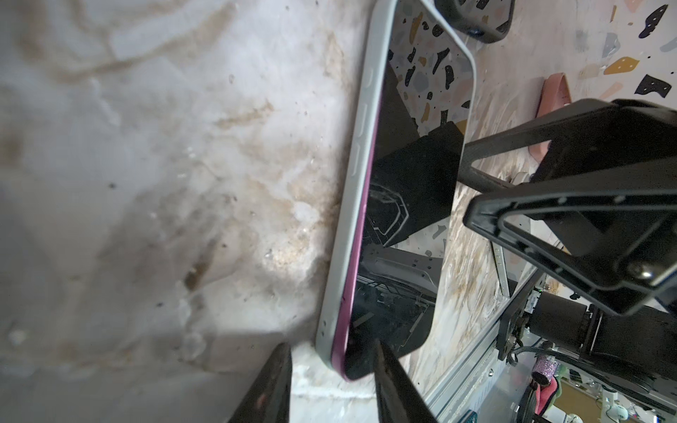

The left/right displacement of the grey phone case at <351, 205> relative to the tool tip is 8 mm to the right.
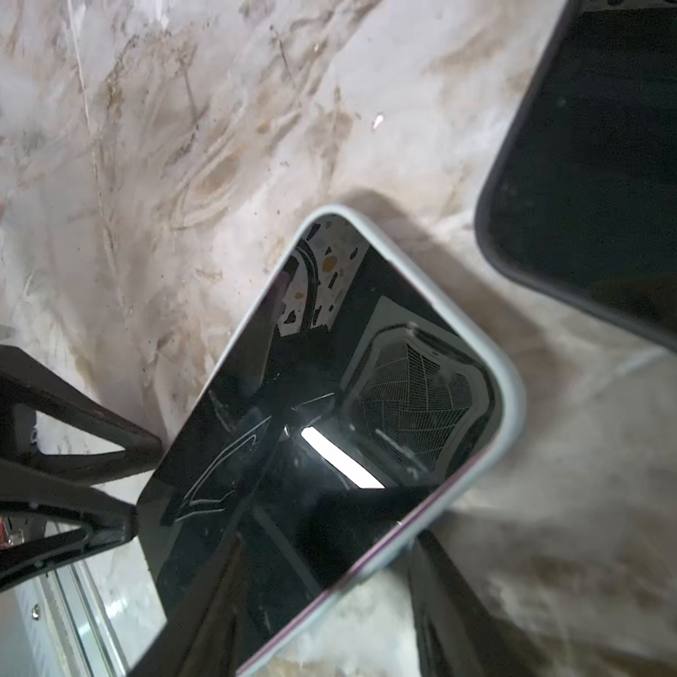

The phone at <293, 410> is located 35 mm from the end effector's fingertips.
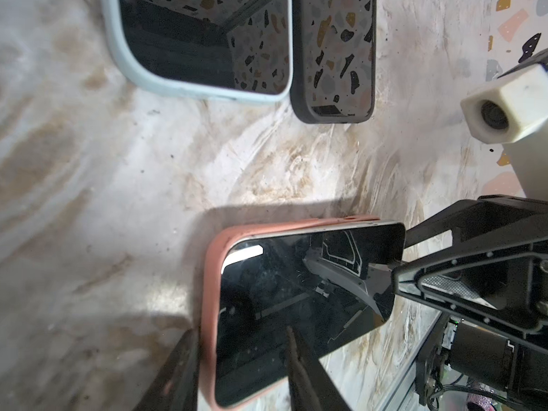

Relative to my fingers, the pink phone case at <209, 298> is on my left.
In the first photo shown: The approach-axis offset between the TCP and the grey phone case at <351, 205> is 27 mm.
